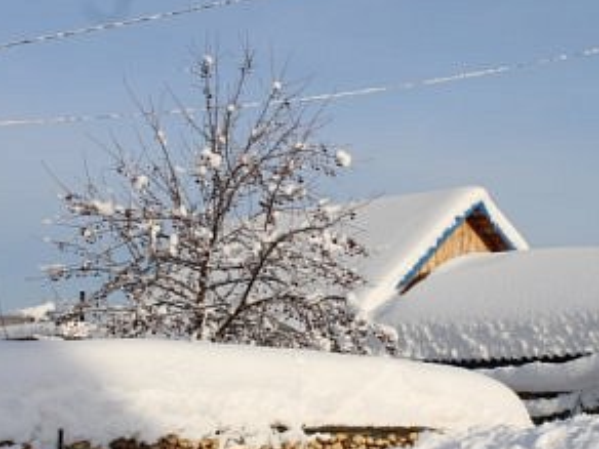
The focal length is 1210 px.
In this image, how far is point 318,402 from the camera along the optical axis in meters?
11.8

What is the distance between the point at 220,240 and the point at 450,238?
30.0ft

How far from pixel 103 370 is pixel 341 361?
2.67 m

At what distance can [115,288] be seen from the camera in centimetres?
1826

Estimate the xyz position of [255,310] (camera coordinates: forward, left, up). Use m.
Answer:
(17.76, 0.64, -1.26)

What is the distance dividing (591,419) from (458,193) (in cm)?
1532

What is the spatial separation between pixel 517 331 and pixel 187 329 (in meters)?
6.12

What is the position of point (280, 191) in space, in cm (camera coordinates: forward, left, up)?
(1868, 29, 50)

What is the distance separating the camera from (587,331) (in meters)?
19.7

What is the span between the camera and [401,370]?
41.8 feet

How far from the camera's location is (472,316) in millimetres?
21482

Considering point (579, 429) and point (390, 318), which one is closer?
point (579, 429)

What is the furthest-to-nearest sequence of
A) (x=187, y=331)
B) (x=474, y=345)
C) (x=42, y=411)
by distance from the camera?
(x=474, y=345)
(x=187, y=331)
(x=42, y=411)

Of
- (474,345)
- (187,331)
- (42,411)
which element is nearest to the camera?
(42,411)

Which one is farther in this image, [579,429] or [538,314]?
[538,314]

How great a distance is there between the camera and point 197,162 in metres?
18.9

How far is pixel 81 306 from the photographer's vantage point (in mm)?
18242

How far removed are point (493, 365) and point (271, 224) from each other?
521 centimetres

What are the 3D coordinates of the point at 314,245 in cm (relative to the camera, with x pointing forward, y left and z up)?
(1852, -24, -31)

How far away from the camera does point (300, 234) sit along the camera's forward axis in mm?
18520

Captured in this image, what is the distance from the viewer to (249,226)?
18.6 metres

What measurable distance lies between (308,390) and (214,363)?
1.03 meters

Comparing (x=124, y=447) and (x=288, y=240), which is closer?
(x=124, y=447)
